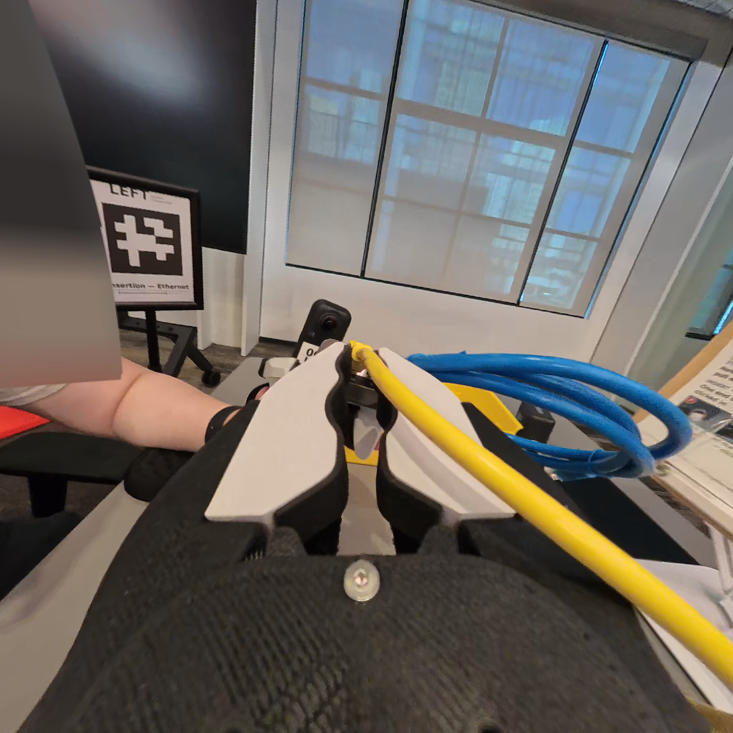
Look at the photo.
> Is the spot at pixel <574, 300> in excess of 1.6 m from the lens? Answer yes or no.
Yes.
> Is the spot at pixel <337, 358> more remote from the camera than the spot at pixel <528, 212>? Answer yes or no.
No.
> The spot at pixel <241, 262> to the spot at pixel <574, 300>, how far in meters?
Approximately 3.13 m.
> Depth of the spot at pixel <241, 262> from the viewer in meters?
Approximately 2.53 m.
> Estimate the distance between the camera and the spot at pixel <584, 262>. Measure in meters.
Approximately 2.92 m.
